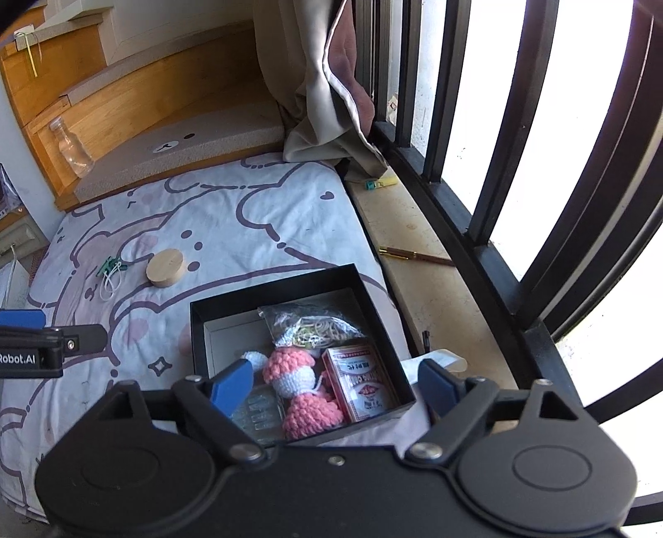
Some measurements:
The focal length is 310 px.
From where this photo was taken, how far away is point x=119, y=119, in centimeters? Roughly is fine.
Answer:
58 cm
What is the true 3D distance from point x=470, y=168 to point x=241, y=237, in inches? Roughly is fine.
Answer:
14 in
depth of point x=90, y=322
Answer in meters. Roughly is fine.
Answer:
0.37 m
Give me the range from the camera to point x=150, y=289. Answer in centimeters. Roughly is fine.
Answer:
40 cm
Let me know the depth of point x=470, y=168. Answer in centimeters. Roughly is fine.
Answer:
39 cm
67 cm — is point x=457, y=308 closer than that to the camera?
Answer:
yes
